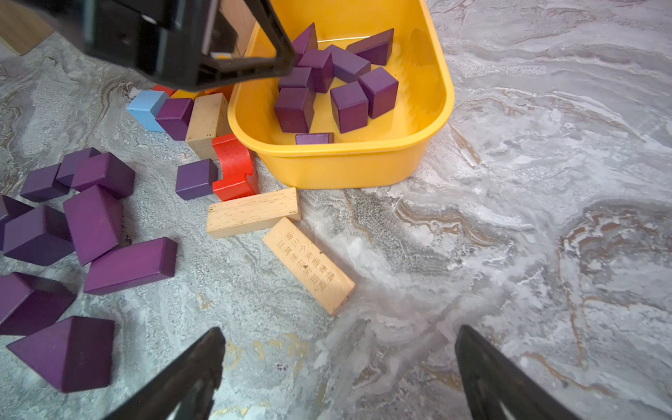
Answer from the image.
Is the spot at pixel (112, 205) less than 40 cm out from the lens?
Yes.
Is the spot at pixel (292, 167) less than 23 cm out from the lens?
Yes.
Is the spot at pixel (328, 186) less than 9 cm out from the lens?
No.
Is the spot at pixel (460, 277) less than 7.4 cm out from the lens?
No.
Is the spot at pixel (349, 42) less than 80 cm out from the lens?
Yes.
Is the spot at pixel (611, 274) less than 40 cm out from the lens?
Yes.
